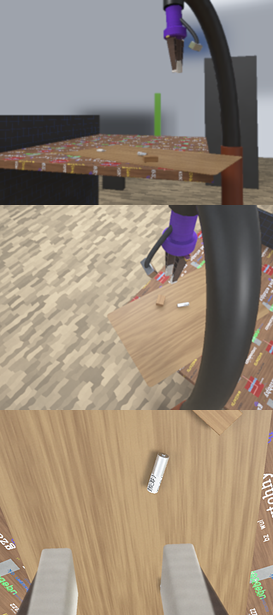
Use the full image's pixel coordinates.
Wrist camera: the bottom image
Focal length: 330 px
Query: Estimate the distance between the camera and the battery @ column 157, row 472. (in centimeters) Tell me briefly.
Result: Looks like 40.8 cm.
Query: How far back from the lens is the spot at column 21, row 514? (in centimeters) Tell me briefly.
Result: About 45.7 cm.
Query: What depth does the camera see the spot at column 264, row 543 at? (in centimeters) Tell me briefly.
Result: It's about 49.4 cm away.
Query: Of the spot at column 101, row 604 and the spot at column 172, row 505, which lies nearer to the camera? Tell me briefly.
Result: Closer: the spot at column 172, row 505
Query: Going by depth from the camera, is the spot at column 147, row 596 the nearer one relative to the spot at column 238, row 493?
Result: No.
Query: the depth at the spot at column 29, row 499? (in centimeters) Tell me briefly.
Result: Roughly 44.3 cm.
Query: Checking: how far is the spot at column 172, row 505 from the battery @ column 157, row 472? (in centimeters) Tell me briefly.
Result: Roughly 6.3 cm in a straight line.
